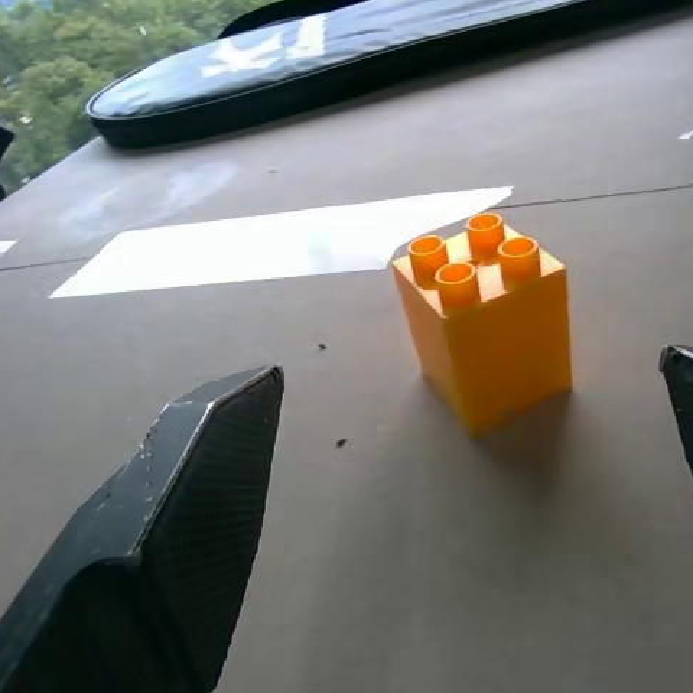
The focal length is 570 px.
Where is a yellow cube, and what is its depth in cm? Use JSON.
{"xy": [482, 292], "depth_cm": 13.4}
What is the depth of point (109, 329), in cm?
22.8
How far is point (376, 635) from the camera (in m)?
0.11
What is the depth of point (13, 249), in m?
0.32
